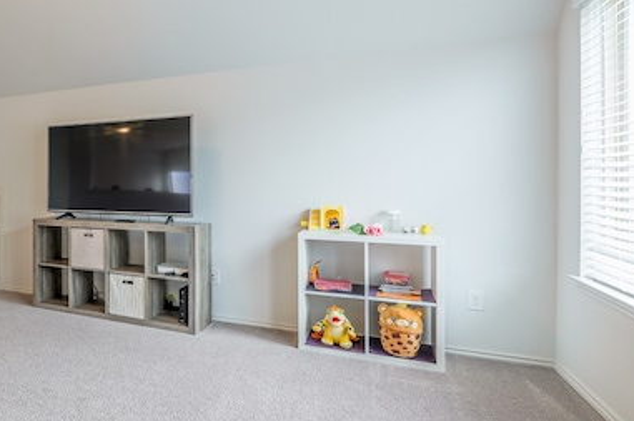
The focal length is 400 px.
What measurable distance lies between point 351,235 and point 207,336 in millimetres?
1216

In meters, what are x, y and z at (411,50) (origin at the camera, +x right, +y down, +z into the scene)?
(0.57, -1.04, 2.73)

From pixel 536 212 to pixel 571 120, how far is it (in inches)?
21.2

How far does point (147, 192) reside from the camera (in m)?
2.89

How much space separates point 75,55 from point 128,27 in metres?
0.64

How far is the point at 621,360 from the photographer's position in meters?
2.08

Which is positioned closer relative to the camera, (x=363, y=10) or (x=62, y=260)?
(x=363, y=10)

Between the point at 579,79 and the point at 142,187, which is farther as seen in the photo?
the point at 142,187

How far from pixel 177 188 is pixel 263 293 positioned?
1004 millimetres

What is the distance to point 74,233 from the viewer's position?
2.92 metres

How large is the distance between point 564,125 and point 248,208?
195 cm

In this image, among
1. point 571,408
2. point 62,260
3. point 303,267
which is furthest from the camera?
point 62,260

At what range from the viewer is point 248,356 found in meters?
2.51

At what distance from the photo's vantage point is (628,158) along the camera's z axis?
2073 millimetres

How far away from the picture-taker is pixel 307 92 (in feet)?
9.39

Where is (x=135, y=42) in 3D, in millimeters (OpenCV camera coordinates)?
(-1378, -1272, 2745)

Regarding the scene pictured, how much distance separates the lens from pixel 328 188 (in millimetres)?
2885

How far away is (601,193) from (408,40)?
1314mm

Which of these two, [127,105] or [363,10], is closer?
[363,10]

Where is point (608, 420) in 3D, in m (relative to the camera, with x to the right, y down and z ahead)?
(1.20, 0.89, 2.16)

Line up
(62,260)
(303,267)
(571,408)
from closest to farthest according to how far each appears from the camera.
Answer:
1. (571,408)
2. (303,267)
3. (62,260)

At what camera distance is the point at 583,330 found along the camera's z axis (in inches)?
94.1

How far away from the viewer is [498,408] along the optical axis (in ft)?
7.13
